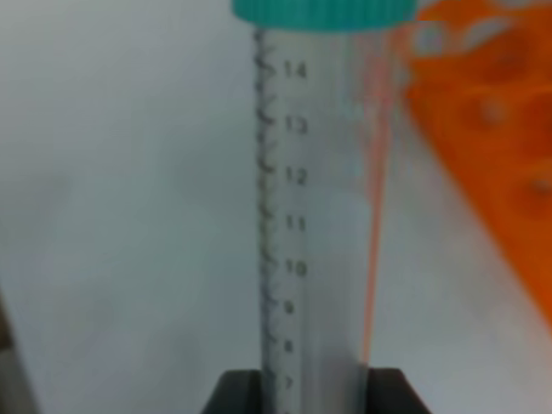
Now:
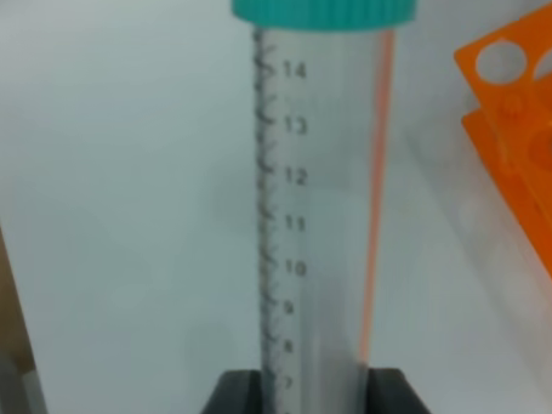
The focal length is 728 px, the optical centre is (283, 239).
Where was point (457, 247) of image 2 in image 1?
[402, 208]
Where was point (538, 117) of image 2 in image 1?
[466, 86]
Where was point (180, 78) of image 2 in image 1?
[138, 61]
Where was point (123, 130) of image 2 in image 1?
[85, 112]
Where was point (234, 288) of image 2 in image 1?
[200, 255]
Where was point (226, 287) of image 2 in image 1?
[192, 255]
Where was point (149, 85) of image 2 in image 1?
[109, 69]
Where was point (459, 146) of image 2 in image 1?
[399, 116]
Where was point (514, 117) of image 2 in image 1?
[446, 87]
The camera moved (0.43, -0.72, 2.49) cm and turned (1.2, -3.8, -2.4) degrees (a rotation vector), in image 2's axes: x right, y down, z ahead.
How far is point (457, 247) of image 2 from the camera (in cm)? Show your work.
Match in image 1: (402, 208)
Lens distortion: small
Corrected for the turn = (402, 208) rotated by (-1.2, 3.8, 2.4) degrees = (453, 229)
Shift in y = 229 - 247 = -18 px
Pixels from centre = 229 - 239 = -10 px
Depth = (focal length * move down - pixels from centre * move ahead) / shift = (728 * (-0.72) - (-10) * 2.49) / (-18) = (-524.16 - (-24.9)) / (-18) = -499.26 / (-18) = 27.7 cm
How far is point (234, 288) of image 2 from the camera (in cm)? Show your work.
Match in image 1: (200, 255)
Lens distortion: small
Corrected for the turn = (200, 255) rotated by (-1.2, 3.8, 2.4) degrees = (248, 268)
Shift in y = 268 - 288 = -20 px
Pixels from centre = 268 - 239 = 29 px
Depth = (focal length * move down - pixels from centre * move ahead) / shift = (728 * (-0.72) - 29 * 2.49) / (-20) = (-524.16 - 72.21) / (-20) = -596.37 / (-20) = 29.8 cm
